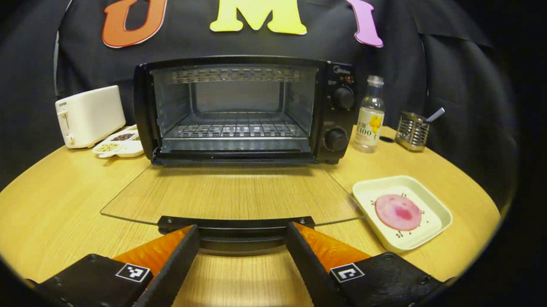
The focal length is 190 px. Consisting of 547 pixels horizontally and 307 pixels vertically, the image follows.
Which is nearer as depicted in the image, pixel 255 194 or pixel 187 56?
pixel 255 194

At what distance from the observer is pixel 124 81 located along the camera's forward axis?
1.463 ft

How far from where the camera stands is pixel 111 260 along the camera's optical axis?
0.178 feet

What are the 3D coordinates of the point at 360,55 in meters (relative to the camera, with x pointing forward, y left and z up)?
(0.561, -0.340, 0.406)

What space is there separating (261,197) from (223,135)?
139mm

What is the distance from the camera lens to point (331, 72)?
0.228 metres

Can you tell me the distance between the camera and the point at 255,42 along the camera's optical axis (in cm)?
49.8

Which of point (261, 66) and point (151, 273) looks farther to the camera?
point (261, 66)

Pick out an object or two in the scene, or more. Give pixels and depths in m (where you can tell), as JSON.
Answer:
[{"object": "food", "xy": [397, 212], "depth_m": 0.195}, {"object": "electric oven", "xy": [236, 110]}, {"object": "door handle", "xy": [236, 227], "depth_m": 0.144}]

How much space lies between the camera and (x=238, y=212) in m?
0.202

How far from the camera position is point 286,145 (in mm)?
303

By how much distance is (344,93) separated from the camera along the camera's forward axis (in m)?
0.236

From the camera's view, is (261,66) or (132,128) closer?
(261,66)

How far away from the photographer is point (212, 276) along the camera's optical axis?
120 mm

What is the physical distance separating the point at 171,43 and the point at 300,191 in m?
0.609

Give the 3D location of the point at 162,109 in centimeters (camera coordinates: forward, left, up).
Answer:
(25.6, 17.5, 8.0)

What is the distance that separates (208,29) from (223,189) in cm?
55.8

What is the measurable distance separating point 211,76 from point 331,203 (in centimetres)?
25.7
